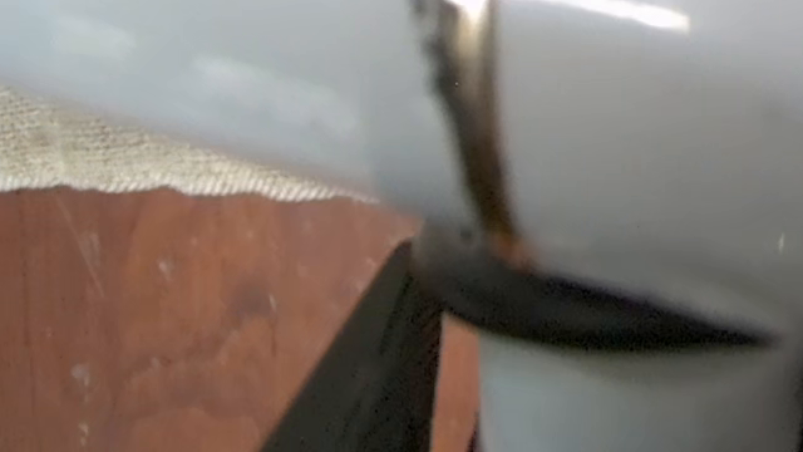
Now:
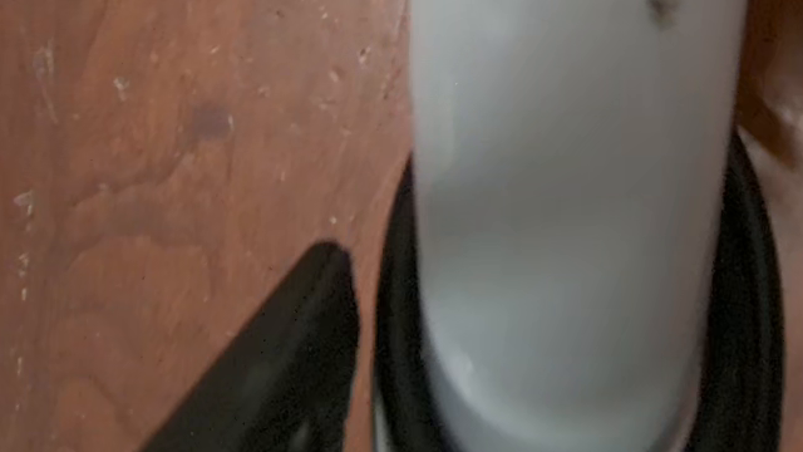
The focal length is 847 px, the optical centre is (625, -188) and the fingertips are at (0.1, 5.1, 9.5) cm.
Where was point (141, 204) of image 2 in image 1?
[191, 377]
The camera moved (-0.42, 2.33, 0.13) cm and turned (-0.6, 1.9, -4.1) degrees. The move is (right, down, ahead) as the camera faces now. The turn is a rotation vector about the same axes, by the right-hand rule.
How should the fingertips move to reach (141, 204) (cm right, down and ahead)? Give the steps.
Match in image 1: (191, 377)
Lens distortion: small, but non-square pixels can throw off triangulation
Depth ≈ 15.2 cm
Right of the camera ≈ -8.7 cm
Down from the camera ≈ 6.6 cm
From the fingertips = (right, down, depth) - fingertips = (-8.7, 6.6, 15.2) - (0.1, 5.1, 9.5) = (-8.8, 1.5, 5.7) cm
If I closed now, would that point be between the fingertips? no
